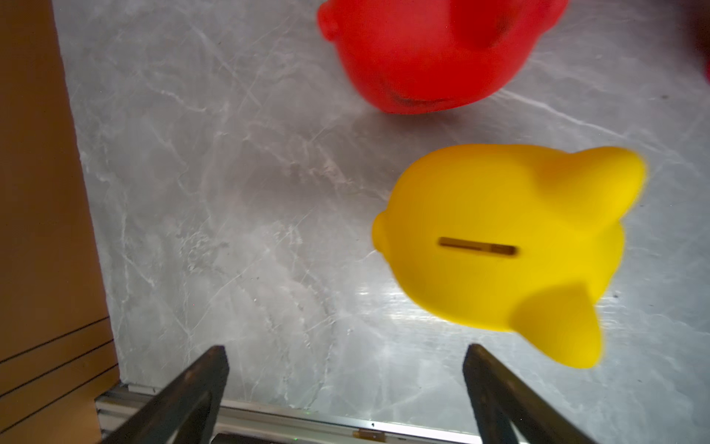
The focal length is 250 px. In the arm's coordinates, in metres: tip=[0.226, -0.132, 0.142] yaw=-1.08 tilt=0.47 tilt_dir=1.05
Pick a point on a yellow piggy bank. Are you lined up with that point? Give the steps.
Yellow piggy bank: at (499, 245)
Where the gripper would land: (385, 267)
Offset right in the image ≈ 0.060 m
Offset up in the image ≈ 0.038 m
Image right, in the arm's axes = (cos(yaw), sin(yaw)) = (cos(-1.08), sin(-1.08)) = (0.471, -0.882)
Image up, in the arm's axes = (-sin(yaw), cos(yaw)) = (0.882, 0.471)
Move = offset right · image right + offset up · image up = 0.060 · (0.471, -0.882) + 0.038 · (0.882, 0.471) = (0.062, -0.035) m
New position = tip + move = (0.226, -0.132) + (0.062, -0.035) = (0.288, -0.167) m
Distance to move = √(0.062² + (-0.035)²) = 0.071 m
Lined up (within 0.02 m)? 0.071 ≥ 0.02, so no
